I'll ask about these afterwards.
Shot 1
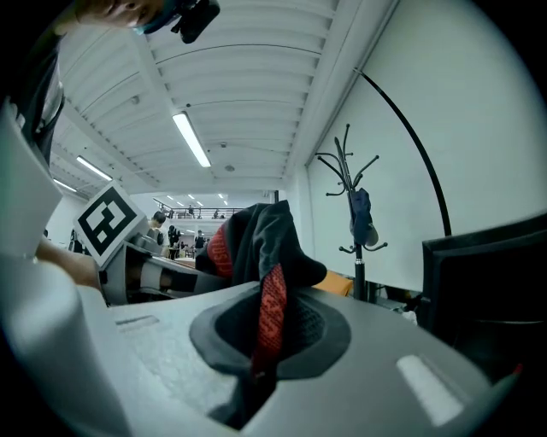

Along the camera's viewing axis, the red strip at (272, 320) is 7.5cm out.
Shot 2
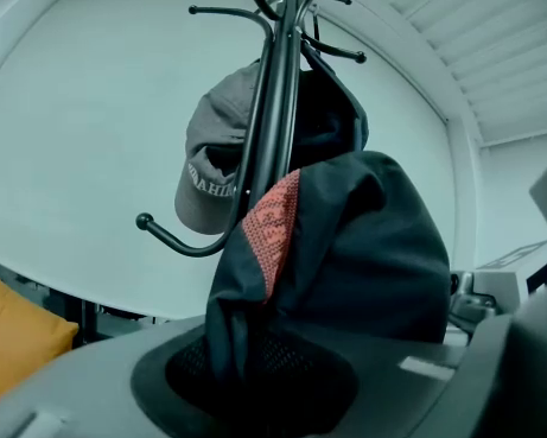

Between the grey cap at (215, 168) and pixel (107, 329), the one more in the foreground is the grey cap at (215, 168).
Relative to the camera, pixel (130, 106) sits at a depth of 41.3cm.
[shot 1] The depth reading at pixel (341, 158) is 69.3cm.
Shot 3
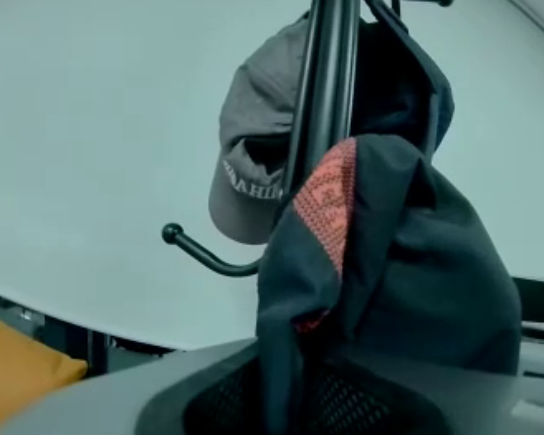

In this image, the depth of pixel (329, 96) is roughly 18.8cm.
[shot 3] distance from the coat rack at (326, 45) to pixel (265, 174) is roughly 13.1cm
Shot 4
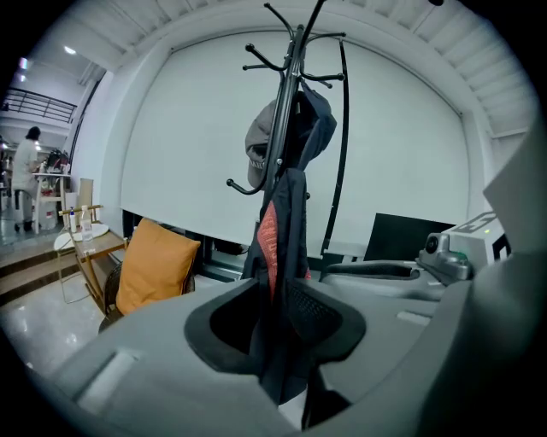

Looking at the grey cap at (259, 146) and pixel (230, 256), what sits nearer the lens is the grey cap at (259, 146).
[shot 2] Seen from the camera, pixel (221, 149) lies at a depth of 19.1cm.
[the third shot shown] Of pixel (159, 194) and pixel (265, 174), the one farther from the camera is pixel (159, 194).
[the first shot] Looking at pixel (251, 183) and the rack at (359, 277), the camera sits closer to the rack at (359, 277).
